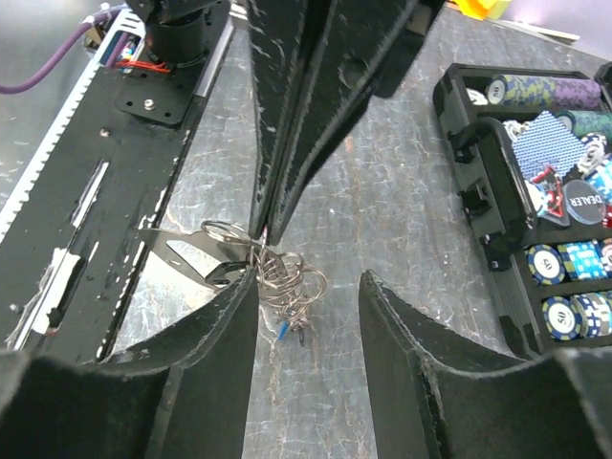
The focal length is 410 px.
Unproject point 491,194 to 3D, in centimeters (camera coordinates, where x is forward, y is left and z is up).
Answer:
(40.3, -18.3, 3.4)

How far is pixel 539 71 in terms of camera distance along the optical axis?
49.3 cm

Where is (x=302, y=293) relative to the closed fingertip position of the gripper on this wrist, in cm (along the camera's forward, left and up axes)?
(24.1, 0.4, -4.3)

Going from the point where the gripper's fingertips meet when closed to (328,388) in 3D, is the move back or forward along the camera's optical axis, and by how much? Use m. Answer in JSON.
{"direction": "forward", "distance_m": 0.215}

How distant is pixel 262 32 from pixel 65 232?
0.33 m

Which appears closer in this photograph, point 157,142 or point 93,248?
point 93,248

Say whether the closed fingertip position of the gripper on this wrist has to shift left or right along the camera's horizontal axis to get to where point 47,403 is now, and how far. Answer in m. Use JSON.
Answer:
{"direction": "left", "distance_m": 0.023}

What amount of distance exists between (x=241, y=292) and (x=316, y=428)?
27.9 cm

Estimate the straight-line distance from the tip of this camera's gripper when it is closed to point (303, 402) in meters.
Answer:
0.25

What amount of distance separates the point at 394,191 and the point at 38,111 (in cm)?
37.6

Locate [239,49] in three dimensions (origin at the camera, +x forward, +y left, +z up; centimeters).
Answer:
(49.5, 7.9, 21.6)

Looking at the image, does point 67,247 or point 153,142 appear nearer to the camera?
point 67,247

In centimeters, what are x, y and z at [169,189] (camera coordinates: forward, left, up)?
(41.3, 13.6, 3.9)

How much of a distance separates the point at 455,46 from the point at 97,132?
1.541 feet

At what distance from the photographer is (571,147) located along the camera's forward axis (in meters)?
0.43

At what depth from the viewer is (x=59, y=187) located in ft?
1.27

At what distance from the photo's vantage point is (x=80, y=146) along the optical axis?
0.41 meters

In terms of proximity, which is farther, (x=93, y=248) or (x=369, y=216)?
(x=369, y=216)

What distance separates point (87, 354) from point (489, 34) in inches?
25.07

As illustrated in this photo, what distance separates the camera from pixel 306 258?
0.41m

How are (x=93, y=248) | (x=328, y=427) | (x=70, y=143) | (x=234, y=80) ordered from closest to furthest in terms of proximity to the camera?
(x=328, y=427) → (x=93, y=248) → (x=70, y=143) → (x=234, y=80)

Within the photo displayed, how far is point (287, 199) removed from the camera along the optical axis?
0.16 m

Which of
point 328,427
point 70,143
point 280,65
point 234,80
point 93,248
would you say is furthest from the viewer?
point 234,80

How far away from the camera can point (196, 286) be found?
379 mm

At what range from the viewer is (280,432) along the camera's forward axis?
13.58 inches

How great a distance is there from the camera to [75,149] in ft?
1.32

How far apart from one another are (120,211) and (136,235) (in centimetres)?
2.9
